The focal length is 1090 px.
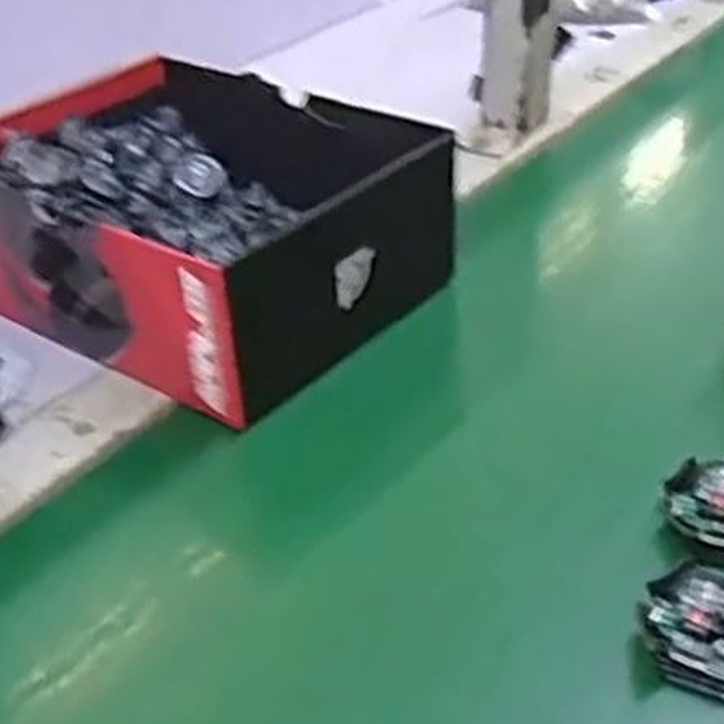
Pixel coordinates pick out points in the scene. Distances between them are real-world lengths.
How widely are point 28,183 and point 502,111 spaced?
13.50 inches

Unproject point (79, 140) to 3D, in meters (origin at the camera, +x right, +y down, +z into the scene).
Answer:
(-0.170, -0.132, 0.672)

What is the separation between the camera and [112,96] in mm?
710

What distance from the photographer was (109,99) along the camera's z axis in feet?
2.33

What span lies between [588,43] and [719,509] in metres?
0.62

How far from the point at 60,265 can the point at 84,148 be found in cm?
9.2

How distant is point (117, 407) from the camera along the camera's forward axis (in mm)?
553

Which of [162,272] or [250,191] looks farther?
[250,191]

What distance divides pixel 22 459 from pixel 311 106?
0.28 m

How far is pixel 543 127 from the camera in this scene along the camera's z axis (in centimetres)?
81.0

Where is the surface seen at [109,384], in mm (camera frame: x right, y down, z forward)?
(-132, 12, 573)

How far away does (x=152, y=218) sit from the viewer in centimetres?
67.2

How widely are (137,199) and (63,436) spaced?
19.9 centimetres

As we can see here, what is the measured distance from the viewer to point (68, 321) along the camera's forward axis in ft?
2.10

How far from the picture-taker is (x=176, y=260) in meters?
0.50

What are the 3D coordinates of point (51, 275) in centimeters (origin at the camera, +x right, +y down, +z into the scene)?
(-17.4, -4.7, 61.8)

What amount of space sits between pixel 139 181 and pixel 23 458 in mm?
233

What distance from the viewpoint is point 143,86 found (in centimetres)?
71.6

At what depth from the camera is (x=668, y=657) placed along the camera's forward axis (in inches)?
15.72
